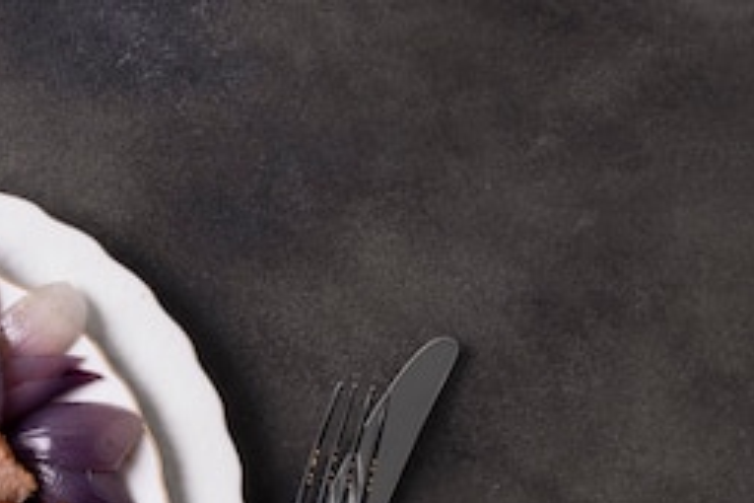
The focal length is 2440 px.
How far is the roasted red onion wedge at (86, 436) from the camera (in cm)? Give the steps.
Opposite edges: (15, 431), (142, 439)
Physical span ~ 4.6 cm
Span in pixels = sqrt((142 - 15)**2 + (439 - 431)**2) = 127 px
Distance from the camera = focal length * physical span / span in pixels = 2440 * 4.6 / 127 = 88.4 cm
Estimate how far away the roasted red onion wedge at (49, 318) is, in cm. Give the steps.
Opposite edges: (0, 319), (89, 318)
Physical span ~ 3.3 cm
Span in pixels = sqrt((89 - 0)**2 + (319 - 318)**2) = 89 px
Distance from the camera = focal length * physical span / span in pixels = 2440 * 3.3 / 89 = 90.5 cm
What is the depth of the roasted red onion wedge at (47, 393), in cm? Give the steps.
Opposite edges: (1, 425), (96, 373)
Physical span ~ 4.0 cm
Span in pixels = sqrt((96 - 1)**2 + (425 - 373)**2) = 108 px
Distance from the camera = focal length * physical span / span in pixels = 2440 * 4.0 / 108 = 90.4 cm
